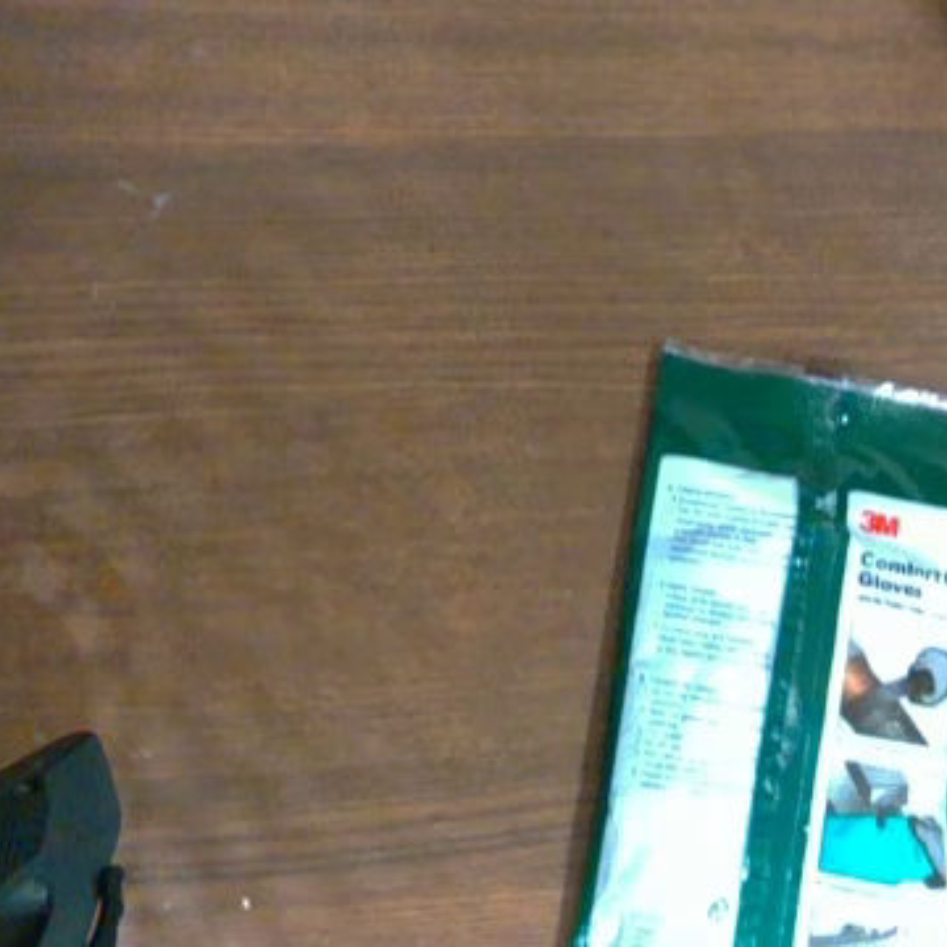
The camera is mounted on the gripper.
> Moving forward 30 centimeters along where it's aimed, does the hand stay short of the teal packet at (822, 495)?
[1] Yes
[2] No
[2] No
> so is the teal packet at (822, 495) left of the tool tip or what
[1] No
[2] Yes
[1] No
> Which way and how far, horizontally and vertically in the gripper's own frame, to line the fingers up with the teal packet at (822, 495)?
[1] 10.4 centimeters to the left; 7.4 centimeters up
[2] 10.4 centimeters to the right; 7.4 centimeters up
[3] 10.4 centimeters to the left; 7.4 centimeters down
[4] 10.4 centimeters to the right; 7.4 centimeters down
[4] 10.4 centimeters to the right; 7.4 centimeters down
